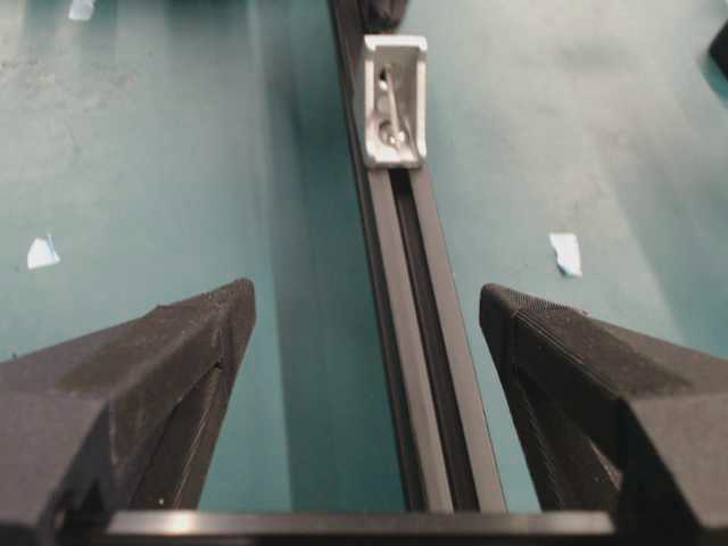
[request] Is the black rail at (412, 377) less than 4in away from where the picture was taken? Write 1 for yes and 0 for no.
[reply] 0
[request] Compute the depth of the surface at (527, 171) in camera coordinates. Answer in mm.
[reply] approx. 287mm
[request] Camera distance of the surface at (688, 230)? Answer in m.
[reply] approx. 0.280m
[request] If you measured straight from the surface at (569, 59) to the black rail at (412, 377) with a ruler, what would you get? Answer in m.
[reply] approx. 0.211m
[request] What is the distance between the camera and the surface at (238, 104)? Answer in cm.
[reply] approx. 28.2cm
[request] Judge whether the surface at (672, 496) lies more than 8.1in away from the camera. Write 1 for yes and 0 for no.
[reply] 0
